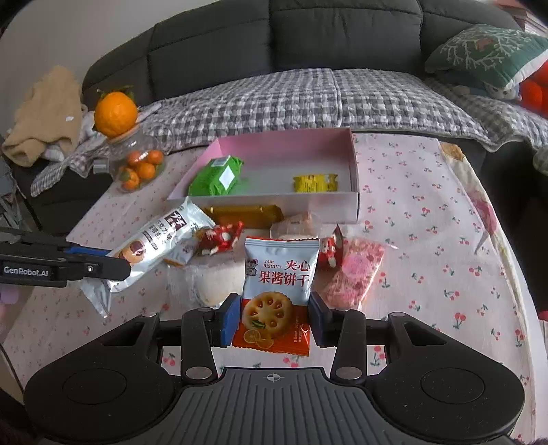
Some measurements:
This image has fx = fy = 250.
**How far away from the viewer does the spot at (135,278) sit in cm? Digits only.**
19.6

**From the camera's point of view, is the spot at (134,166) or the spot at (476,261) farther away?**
spot at (134,166)

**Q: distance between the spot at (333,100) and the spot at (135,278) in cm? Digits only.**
47.5

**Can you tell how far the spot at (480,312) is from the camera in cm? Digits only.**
17.9

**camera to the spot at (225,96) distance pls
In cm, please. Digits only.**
64.7

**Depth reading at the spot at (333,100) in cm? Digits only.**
46.0

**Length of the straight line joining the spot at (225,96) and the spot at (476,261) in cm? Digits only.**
71.0

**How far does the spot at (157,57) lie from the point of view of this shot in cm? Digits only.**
86.9

